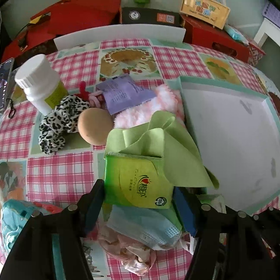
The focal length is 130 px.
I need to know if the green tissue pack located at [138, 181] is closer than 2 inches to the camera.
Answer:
no
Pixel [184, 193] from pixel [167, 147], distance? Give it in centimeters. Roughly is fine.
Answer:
4
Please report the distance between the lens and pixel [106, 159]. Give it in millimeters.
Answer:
105
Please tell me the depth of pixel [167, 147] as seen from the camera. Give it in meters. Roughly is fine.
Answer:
0.10
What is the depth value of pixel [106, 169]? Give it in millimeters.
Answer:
105
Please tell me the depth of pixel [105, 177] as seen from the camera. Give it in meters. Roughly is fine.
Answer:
0.11
